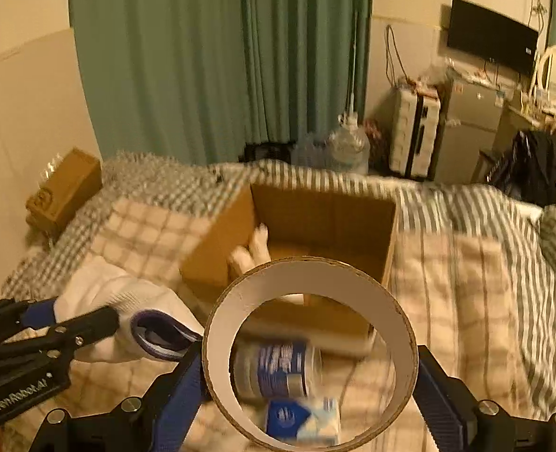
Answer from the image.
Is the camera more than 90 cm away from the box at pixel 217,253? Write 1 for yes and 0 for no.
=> 0
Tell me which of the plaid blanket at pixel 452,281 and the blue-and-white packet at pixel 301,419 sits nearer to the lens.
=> the blue-and-white packet
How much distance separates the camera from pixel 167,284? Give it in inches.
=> approx. 17.1 in
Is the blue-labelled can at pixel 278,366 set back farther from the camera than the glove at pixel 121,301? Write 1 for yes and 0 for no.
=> 1
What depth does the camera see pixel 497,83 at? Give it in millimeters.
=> approx. 1557 mm
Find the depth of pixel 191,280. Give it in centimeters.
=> approx. 30.5 cm
